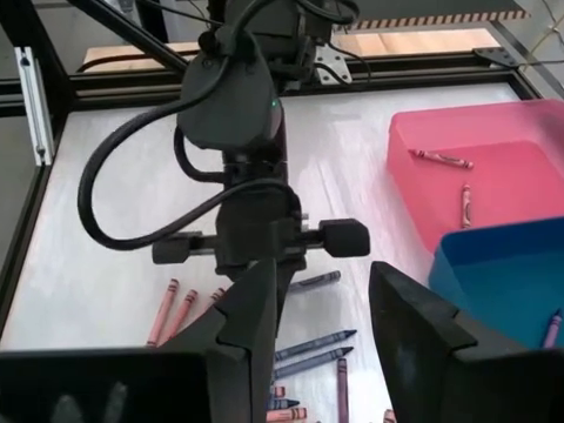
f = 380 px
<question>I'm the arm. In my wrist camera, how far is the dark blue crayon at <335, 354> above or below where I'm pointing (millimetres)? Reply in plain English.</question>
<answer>A correction of 197 mm down.</answer>
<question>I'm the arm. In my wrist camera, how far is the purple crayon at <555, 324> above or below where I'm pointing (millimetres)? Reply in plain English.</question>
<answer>A correction of 188 mm down.</answer>
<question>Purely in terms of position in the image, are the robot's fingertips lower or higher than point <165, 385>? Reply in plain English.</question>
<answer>The robot's fingertips are higher in the image.</answer>
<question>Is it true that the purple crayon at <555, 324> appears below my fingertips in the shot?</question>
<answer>Yes.</answer>
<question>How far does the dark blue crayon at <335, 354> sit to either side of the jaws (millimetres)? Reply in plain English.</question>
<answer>Approximately 34 mm to the right.</answer>
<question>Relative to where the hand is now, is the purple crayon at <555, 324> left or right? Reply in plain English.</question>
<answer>For the purple crayon at <555, 324>, it's right.</answer>
